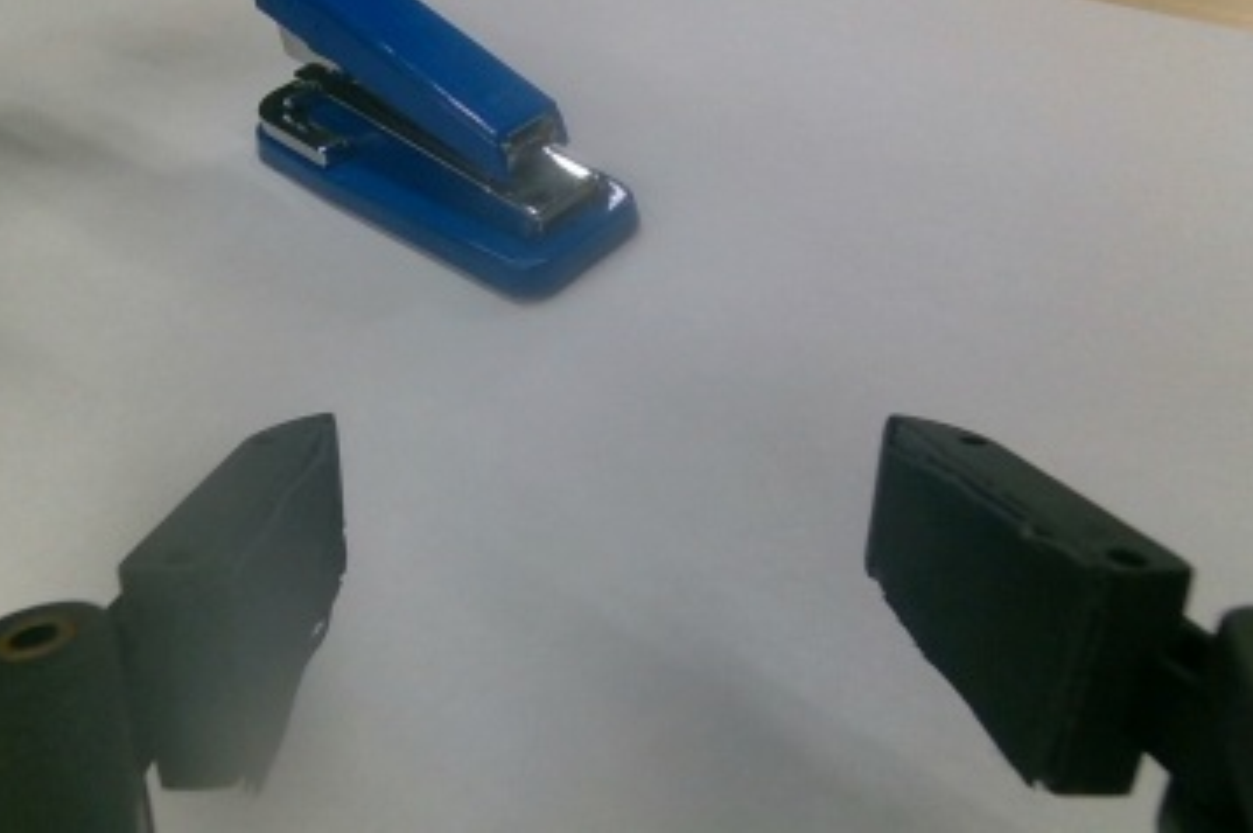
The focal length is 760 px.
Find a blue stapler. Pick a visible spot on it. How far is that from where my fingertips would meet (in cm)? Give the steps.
Where the fingertips would meet: at (597, 470), depth ≈ 11.2 cm
Blue stapler: at (407, 124), depth ≈ 21.9 cm
Ahead = object depth - fingertip depth = 21.9 - 11.2 = 10.7 cm
Right of the fingertips ≈ -4.6 cm
Down from the fingertips ≈ -9.2 cm
Straight-line distance = √(ahead² + right² + down²) = √(10.7² + (-4.6)² + (-9.2)²) = 14.8 cm
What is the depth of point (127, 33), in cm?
33.1
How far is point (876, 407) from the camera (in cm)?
17.0
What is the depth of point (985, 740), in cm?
12.4
